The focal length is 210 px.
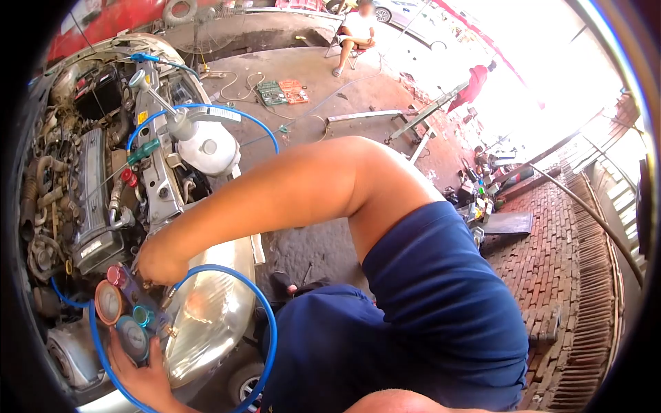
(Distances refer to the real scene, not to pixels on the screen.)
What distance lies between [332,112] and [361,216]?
7.298 ft

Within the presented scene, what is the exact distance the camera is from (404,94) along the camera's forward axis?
2948mm

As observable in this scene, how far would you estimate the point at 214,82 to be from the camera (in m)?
1.90

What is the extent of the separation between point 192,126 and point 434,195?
52.8cm

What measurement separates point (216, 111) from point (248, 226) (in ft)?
1.21

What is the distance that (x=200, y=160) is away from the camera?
0.50m

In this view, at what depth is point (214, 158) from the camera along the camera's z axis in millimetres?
541

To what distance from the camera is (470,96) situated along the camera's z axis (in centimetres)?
175.9

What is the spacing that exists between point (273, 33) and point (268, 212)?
4145mm

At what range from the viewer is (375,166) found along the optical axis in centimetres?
19.5

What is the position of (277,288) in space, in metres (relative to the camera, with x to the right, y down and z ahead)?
(-0.362, 0.577, 1.381)

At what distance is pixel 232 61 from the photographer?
6.516 feet

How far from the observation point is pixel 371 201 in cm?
19.3

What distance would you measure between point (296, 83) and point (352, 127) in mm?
901

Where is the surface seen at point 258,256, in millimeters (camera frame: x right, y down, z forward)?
(-212, 148, 595)

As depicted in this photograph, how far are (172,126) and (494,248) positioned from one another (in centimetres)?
334.7

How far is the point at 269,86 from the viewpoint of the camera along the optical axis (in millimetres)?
2048

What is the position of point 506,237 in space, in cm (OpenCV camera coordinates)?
(247.0, 43.1, 215.3)
